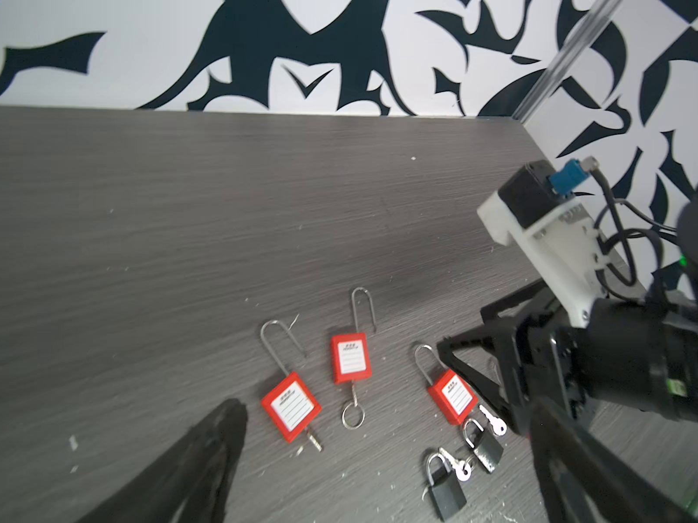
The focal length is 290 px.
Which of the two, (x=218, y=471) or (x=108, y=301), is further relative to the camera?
(x=108, y=301)

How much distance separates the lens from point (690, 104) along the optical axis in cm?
46.2

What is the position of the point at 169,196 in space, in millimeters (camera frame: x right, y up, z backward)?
(-220, 77, -389)

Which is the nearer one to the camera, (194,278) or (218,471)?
(218,471)

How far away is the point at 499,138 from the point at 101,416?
786mm

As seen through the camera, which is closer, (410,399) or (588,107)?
(410,399)

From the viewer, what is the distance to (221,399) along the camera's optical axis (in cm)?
30.2

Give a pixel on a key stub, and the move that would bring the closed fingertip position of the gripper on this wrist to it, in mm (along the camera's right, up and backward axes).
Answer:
(313, 441), offset (-43, -115, -199)

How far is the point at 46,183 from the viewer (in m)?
0.363

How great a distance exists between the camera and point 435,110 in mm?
645

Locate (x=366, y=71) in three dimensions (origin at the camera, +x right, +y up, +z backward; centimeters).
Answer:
(3.3, 32.3, -51.8)

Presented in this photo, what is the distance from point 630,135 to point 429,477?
740 millimetres

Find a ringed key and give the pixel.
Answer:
[353,414]

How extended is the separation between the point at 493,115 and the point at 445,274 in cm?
54.8

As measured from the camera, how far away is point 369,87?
1.796 feet

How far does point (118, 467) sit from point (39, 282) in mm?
181

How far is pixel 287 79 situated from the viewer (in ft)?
1.598

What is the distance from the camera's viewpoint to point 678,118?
1.576 feet

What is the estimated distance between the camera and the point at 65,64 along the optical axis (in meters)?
0.390
